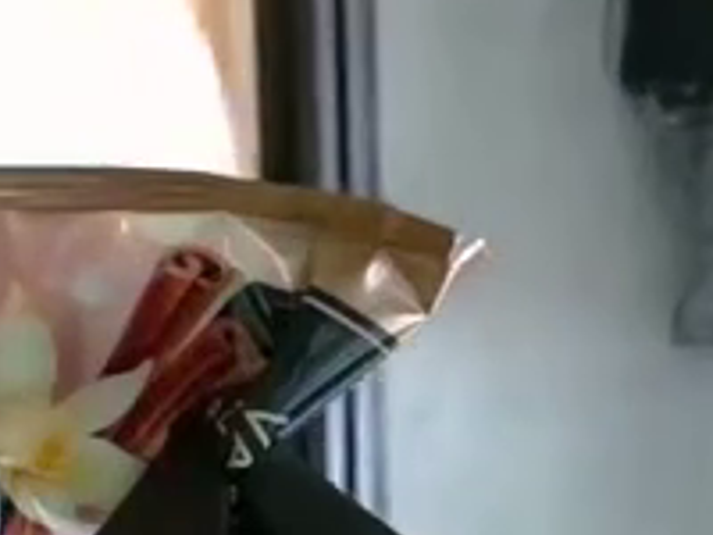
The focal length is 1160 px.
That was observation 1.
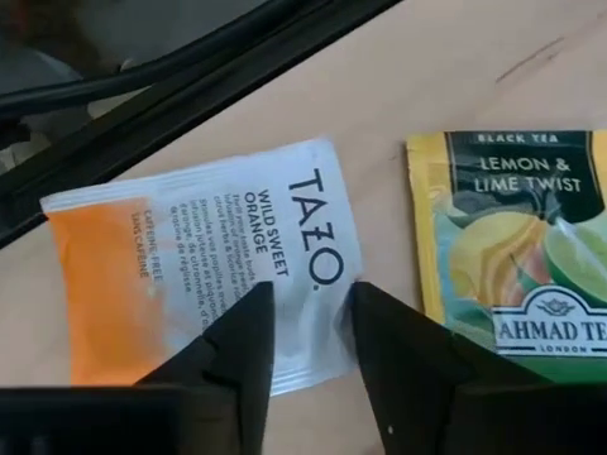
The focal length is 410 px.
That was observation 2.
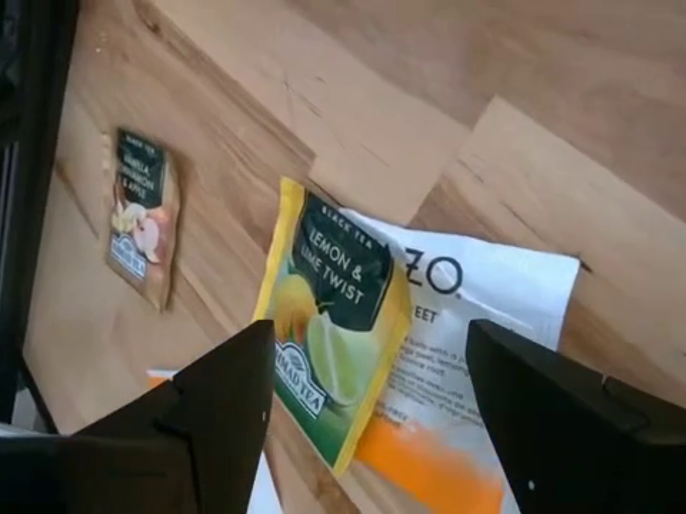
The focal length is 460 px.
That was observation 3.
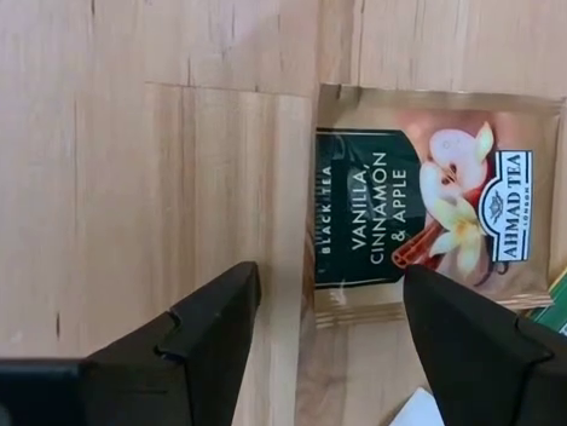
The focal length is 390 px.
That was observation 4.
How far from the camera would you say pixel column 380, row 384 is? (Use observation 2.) 0.3 feet.
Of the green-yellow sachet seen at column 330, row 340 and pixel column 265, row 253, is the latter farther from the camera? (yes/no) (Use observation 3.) Yes.
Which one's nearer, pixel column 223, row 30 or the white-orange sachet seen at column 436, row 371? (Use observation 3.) The white-orange sachet seen at column 436, row 371.
